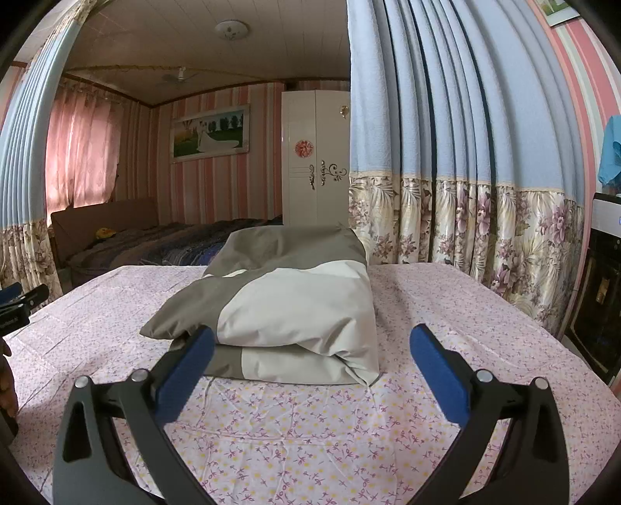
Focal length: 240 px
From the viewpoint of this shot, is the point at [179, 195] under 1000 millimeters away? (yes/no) No
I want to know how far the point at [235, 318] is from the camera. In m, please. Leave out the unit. 0.207
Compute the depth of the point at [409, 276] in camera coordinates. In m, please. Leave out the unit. 0.501
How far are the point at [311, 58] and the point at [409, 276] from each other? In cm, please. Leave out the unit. 291.8
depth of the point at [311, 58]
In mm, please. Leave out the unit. 2143
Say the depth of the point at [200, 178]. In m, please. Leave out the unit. 3.133
